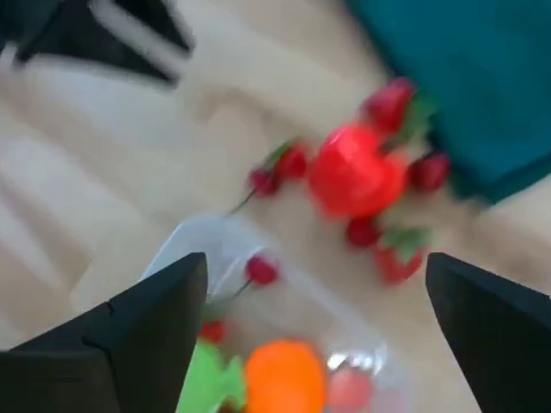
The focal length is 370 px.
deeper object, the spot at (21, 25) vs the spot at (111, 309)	The spot at (21, 25)
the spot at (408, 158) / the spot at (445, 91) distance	0.050 m
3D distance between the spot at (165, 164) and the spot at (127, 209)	0.047 m
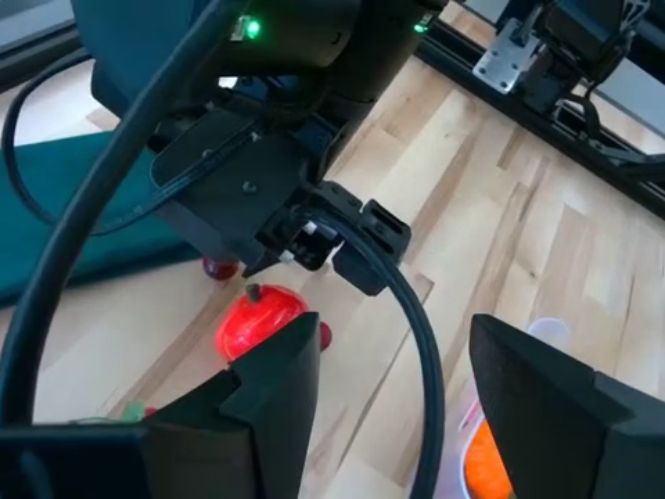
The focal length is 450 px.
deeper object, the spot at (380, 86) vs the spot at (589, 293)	The spot at (589, 293)
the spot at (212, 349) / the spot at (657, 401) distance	0.268 m
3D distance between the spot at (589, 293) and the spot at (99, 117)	0.462 m
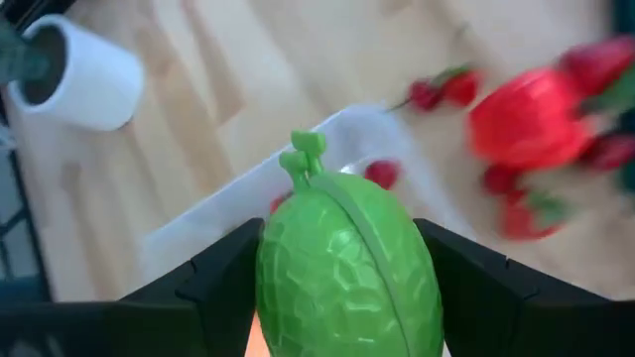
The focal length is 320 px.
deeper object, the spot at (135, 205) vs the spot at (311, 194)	The spot at (135, 205)
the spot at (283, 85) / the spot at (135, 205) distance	0.201 m
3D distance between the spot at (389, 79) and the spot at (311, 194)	0.196 m
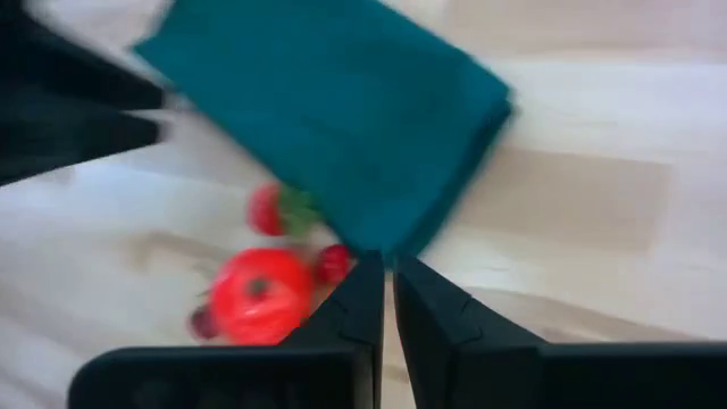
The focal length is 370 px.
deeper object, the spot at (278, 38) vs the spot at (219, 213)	The spot at (219, 213)
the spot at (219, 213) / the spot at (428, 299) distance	0.217 m
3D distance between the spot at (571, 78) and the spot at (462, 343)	0.167 m
